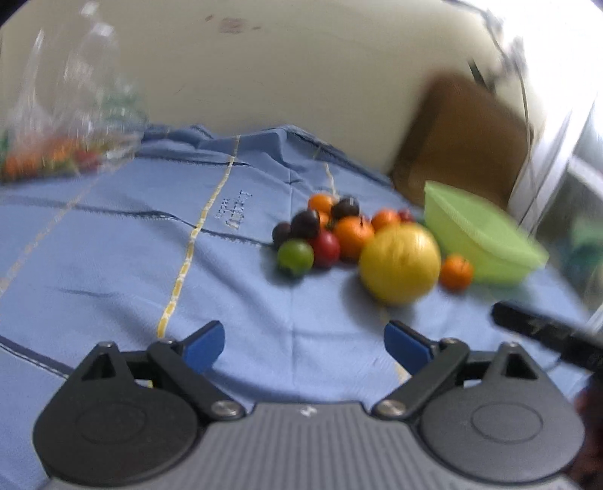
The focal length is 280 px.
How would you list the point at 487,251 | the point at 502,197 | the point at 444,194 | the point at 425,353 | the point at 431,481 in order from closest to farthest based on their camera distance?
the point at 431,481 < the point at 425,353 < the point at 487,251 < the point at 444,194 < the point at 502,197

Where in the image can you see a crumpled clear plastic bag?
(71, 113)

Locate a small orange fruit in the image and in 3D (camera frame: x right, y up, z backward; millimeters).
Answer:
(456, 272), at (149, -14, -255)

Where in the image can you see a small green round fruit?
(296,257)

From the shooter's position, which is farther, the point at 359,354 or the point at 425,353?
the point at 359,354

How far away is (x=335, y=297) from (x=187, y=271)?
114mm

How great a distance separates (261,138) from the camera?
39.7 cm

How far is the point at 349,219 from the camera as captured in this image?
0.262 m

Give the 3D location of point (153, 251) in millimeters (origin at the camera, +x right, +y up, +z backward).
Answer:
(-122, 5, -197)

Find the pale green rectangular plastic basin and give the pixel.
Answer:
[486,241]

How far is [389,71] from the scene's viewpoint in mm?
388

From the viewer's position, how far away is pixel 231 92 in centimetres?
37.6

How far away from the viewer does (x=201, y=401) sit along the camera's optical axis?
60 millimetres

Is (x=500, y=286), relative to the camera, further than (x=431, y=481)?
Yes

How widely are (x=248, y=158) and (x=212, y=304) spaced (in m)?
0.283

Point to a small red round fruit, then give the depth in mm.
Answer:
(325,248), 227 mm

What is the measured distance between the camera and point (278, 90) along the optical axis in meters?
0.389

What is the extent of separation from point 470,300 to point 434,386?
0.241 metres

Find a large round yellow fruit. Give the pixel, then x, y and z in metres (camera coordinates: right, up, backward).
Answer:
(400, 263), at (0.067, -0.003, -0.196)

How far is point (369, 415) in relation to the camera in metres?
0.057

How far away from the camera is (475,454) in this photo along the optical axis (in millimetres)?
37

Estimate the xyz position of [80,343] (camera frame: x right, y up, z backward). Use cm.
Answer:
(-13.7, -5.1, -12.1)
